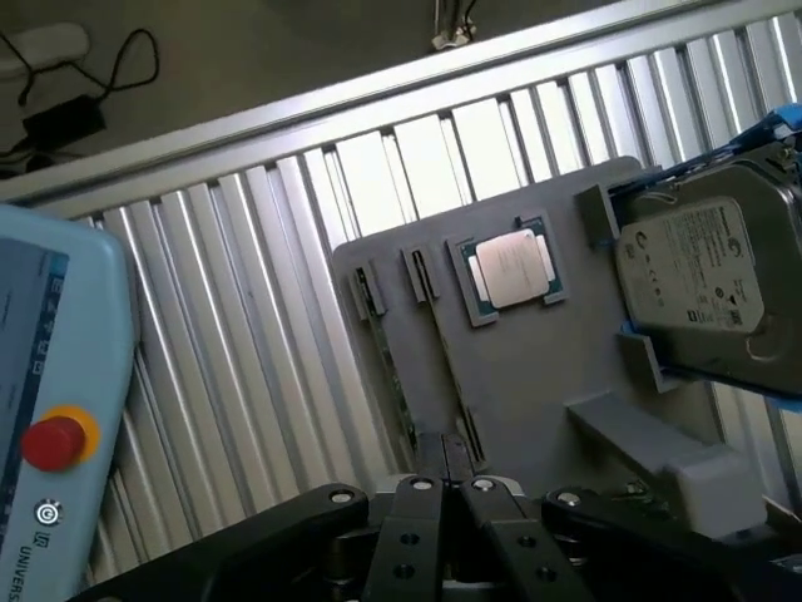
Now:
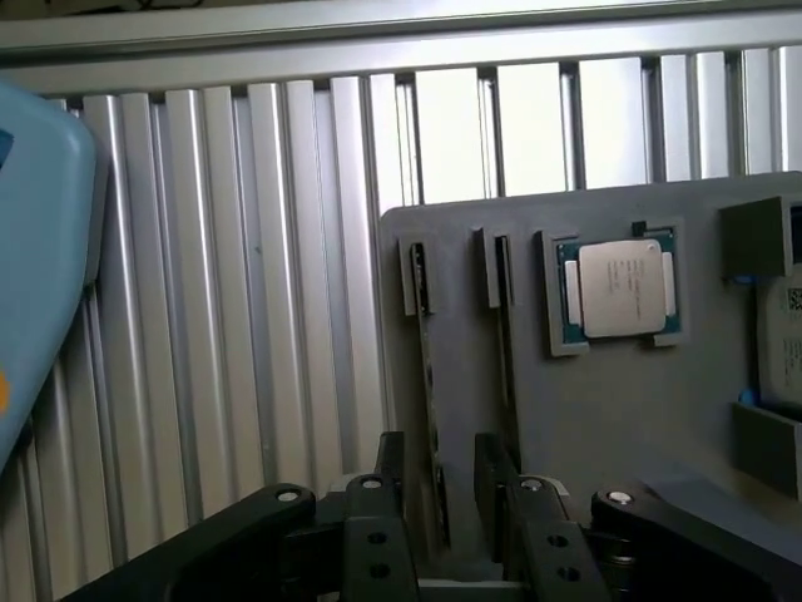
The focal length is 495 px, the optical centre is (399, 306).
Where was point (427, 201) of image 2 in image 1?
[364, 234]
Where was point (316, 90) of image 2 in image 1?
[268, 171]
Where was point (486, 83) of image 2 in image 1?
[390, 138]
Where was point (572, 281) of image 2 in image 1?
[475, 271]
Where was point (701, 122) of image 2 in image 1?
[550, 133]
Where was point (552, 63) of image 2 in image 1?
[432, 115]
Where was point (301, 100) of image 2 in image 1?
[258, 182]
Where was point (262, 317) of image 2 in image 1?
[263, 343]
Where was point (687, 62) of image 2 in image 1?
[530, 93]
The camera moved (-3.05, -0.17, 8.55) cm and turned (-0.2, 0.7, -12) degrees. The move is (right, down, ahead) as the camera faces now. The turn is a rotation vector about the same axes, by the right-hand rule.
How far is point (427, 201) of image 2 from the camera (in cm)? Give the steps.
In image 1: (364, 234)
Lens distortion: small
Without the rotation = (364, 234) rotated by (0.2, -0.7, 12) degrees = (374, 226)
Parallax in x = 374 - 427 = -53 px
Pixels from centre = 374 - 399 = -25 px
Depth = (focal length * move right - pixels from centre * move ahead) / parallax = (495 * (-3.05) - (-25) * 8.55) / (-53) = (-1509.75 - (-213.75)) / (-53) = -1296 / (-53) = 24.5 cm
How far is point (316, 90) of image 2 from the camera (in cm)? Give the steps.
In image 1: (268, 171)
Lens distortion: small
Without the rotation = (268, 171) rotated by (0.2, -0.7, 12) degrees = (293, 144)
Parallax in y = 144 - 90 = 54 px
Pixels from centre = 144 - 306 = -162 px
Depth = (focal length * move down - pixels from centre * move ahead) / parallax = (495 * (-0.17) - (-162) * 8.55) / 54 = (-84.15 - (-1385.1)) / 54 = 1300.95 / 54 = 24.1 cm
